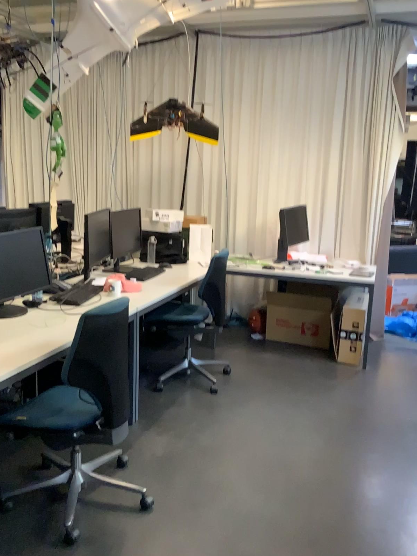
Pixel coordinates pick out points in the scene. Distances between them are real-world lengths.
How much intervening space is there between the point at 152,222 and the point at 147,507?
2.84 meters

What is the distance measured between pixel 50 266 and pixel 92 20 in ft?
5.56

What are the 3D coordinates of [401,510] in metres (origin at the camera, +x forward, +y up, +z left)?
(2.62, -1.08, -0.90)

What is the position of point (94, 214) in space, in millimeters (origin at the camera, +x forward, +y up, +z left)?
(3676, 421, 752)

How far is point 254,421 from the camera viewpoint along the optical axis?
348 centimetres

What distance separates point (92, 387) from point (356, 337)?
2.76 meters

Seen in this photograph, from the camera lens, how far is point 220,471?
2887 mm

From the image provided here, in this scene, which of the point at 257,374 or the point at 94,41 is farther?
the point at 257,374

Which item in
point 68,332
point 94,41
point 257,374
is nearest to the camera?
point 68,332

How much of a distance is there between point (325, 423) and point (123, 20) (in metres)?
2.99

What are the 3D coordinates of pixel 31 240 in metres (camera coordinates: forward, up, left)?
(3.08, 0.21, 0.98)

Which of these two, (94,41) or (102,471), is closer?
(102,471)

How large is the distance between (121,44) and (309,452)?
3039mm

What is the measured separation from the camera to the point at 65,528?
2.31 meters

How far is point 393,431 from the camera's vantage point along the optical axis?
3.42 metres

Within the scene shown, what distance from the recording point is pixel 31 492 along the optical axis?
8.55 ft

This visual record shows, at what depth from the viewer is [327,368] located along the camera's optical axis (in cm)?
446

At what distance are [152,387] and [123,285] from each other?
754 mm

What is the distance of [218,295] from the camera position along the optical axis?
14.4 feet

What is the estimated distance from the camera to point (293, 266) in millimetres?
4748

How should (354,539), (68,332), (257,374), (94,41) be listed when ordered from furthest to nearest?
(257,374), (94,41), (68,332), (354,539)

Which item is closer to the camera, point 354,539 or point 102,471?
point 354,539

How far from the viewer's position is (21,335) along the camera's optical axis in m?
2.65
